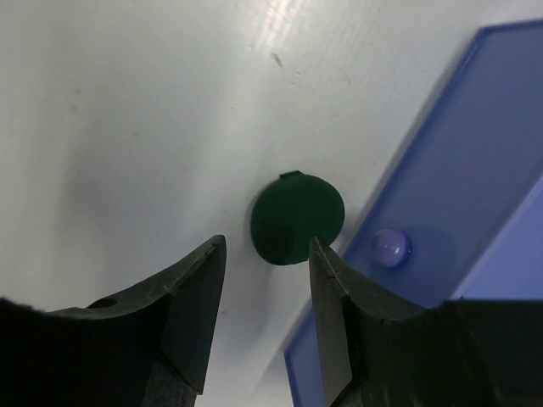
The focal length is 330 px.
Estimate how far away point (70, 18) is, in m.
0.135
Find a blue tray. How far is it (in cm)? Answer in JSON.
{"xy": [462, 192], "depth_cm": 14.2}
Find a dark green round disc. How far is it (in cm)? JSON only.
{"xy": [300, 208], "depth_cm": 17.8}
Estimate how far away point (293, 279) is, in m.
0.204
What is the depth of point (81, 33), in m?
0.137
